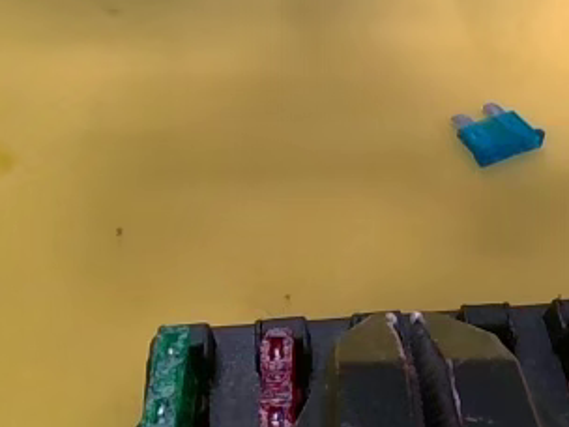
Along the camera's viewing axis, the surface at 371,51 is 20.3 centimetres out.
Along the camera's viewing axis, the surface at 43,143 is 18.1 centimetres out.
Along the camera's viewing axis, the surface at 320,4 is 21.7 centimetres out.
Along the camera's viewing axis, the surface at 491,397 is 6.8 centimetres out.
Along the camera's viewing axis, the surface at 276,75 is 19.6 centimetres out.
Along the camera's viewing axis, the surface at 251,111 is 18.8 centimetres out.
